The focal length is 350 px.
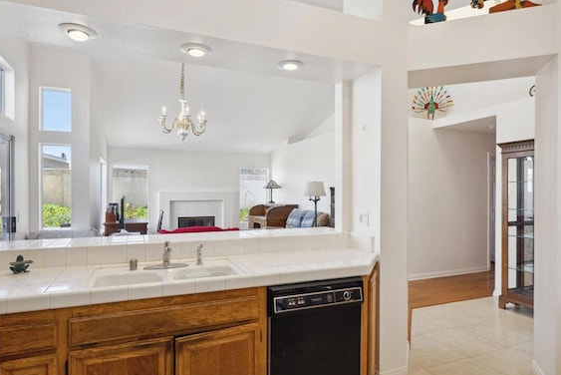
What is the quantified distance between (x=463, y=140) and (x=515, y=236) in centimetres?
203

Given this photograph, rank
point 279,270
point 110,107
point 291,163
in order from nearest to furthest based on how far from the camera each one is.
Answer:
point 279,270 < point 110,107 < point 291,163

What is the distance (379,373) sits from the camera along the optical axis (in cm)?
241

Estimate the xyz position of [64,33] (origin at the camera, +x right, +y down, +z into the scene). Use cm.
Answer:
(-120, -86, 194)

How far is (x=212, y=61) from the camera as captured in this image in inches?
92.8

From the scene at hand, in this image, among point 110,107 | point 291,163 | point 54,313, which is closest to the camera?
point 54,313

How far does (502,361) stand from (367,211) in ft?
5.49

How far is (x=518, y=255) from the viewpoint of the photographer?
4.00m

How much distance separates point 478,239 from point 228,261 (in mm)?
5009

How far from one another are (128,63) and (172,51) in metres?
4.40

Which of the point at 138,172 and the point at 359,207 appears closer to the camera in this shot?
the point at 359,207

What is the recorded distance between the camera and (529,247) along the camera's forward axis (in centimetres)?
392

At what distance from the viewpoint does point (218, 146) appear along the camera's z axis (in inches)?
364

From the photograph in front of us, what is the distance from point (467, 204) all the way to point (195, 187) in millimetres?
6585

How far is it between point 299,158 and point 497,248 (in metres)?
4.81

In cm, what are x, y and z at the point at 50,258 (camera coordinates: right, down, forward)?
(-135, 42, 201)

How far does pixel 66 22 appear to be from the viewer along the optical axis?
6.01 feet

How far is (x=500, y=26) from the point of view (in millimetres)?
2399

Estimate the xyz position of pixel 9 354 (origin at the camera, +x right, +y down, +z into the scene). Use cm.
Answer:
(-115, 71, 145)

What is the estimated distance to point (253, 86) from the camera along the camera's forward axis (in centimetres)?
684

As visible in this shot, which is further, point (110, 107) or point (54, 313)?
point (110, 107)

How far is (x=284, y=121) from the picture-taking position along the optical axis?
8.21 metres

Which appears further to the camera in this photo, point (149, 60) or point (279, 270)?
point (149, 60)
